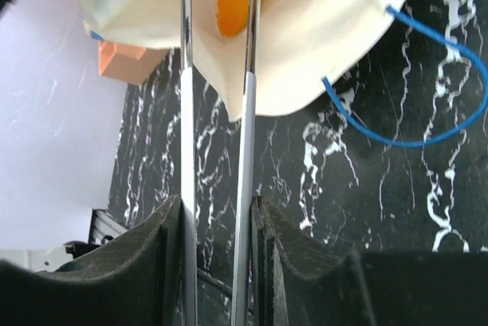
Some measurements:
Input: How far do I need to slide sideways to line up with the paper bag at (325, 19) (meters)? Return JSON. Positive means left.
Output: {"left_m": -0.094}
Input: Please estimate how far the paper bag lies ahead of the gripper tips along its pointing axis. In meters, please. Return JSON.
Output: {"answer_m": 0.223}
